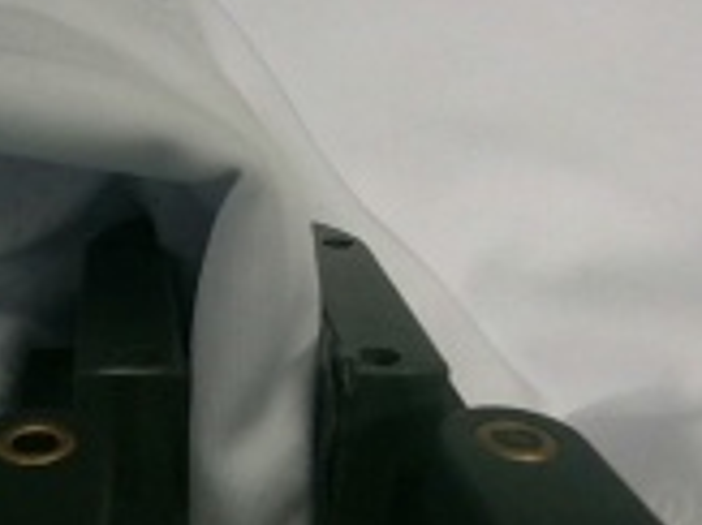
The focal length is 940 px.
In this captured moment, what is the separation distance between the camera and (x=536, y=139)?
5.54 inches

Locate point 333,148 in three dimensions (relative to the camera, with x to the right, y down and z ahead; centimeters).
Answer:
(-0.3, -1.5, 12.7)

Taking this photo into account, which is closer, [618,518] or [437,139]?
[618,518]

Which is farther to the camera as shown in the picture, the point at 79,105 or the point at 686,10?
the point at 686,10

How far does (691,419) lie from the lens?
12.3cm

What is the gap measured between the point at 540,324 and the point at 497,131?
2.8 centimetres

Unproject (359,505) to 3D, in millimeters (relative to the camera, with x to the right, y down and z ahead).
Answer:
(1, 21, 81)

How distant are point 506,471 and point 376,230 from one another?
2.19 inches

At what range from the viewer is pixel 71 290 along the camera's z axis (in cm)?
9.6

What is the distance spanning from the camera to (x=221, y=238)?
0.085 m

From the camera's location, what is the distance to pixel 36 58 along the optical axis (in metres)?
0.081

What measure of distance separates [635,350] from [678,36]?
0.053m

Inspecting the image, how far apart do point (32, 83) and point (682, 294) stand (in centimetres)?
9.7

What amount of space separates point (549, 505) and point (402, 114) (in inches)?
2.95

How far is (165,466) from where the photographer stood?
0.257 ft

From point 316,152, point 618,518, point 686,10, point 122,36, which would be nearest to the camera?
point 618,518

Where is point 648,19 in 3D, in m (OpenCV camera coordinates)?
(0.043, -0.036, 0.157)

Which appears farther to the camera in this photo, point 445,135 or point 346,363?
point 445,135

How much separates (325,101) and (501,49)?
30mm

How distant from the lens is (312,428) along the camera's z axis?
8.6 centimetres

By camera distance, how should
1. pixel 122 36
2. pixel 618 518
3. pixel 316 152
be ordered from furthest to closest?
pixel 316 152 > pixel 122 36 > pixel 618 518

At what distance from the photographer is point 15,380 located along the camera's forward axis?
8.7cm

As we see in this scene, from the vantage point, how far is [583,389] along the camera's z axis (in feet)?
0.428
